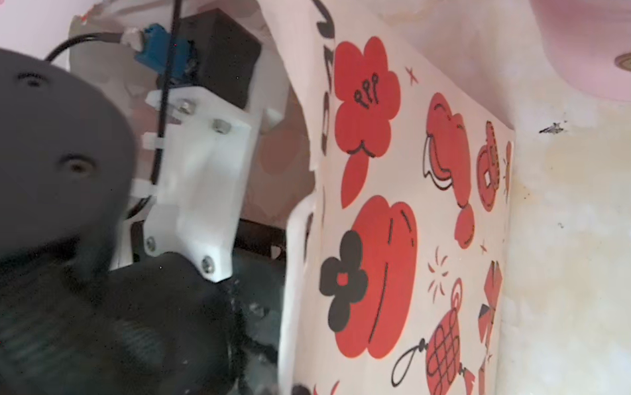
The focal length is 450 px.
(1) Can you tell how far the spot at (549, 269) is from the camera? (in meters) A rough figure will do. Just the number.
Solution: 0.31
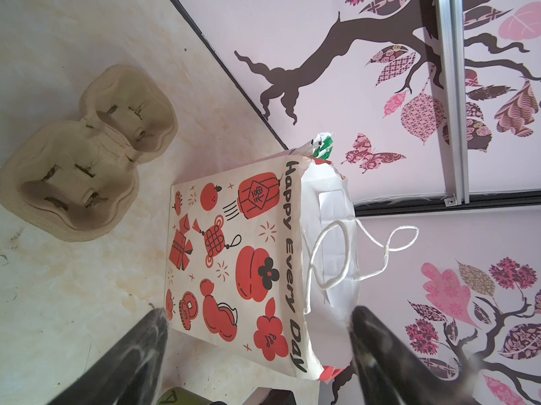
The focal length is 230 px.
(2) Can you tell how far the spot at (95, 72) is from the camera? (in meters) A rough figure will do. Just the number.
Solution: 0.30
